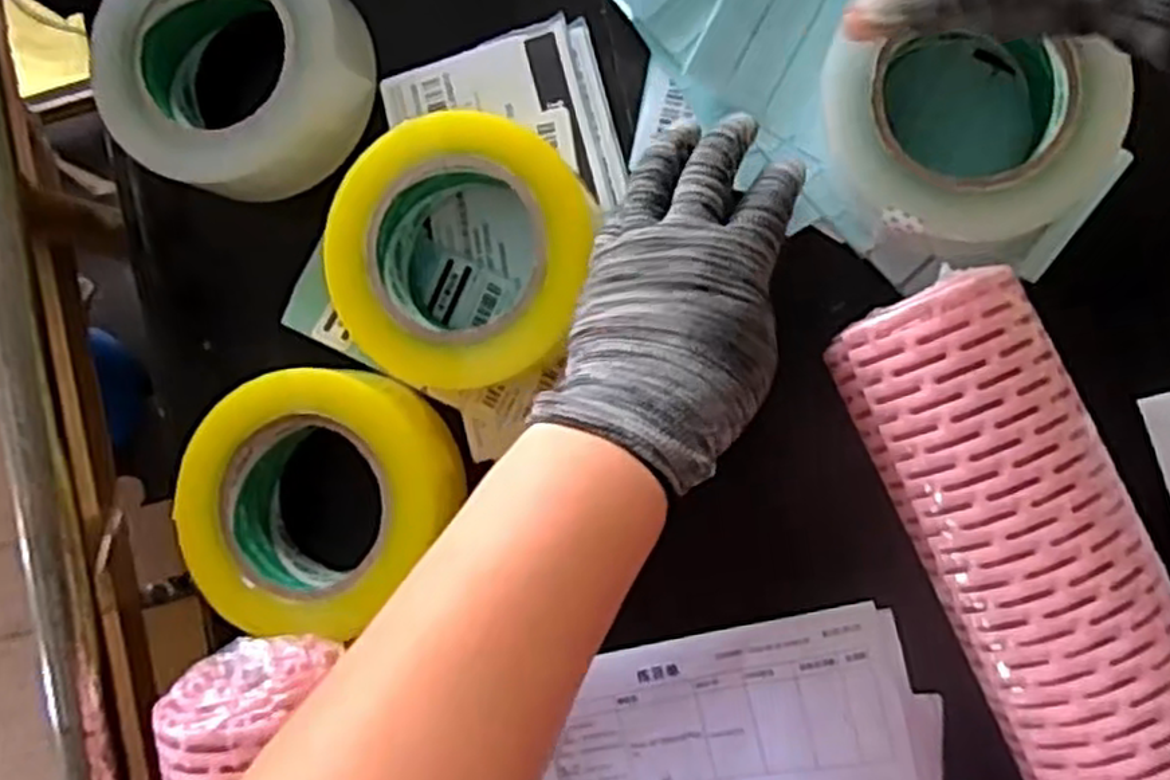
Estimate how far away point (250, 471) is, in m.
0.41
